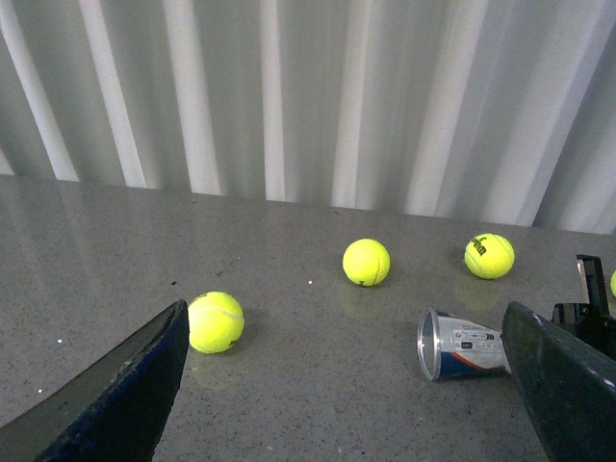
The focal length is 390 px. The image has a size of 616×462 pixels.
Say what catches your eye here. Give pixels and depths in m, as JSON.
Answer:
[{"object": "tennis can", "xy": [462, 346], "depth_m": 0.375}]

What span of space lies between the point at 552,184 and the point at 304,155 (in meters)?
0.47

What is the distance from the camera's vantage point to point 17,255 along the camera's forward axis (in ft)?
1.88

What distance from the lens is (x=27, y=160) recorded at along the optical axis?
0.81m

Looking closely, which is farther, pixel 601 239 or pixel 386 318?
pixel 601 239

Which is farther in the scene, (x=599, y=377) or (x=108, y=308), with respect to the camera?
(x=108, y=308)

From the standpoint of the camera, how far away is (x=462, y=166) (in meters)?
0.69

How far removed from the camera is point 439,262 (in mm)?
622

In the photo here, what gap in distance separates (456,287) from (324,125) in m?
0.35

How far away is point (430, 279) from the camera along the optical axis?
579 mm

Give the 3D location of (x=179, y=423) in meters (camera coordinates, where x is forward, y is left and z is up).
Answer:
(0.360, 0.121, -0.177)

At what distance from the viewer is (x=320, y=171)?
0.74m

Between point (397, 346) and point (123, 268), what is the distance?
39.9 centimetres

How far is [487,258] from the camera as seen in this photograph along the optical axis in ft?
1.83

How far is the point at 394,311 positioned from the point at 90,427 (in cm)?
47.9

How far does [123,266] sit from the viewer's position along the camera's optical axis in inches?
22.19

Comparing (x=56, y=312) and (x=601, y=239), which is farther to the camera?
(x=601, y=239)

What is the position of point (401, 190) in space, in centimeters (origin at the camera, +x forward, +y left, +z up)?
(73.4, -18.0, 8.9)
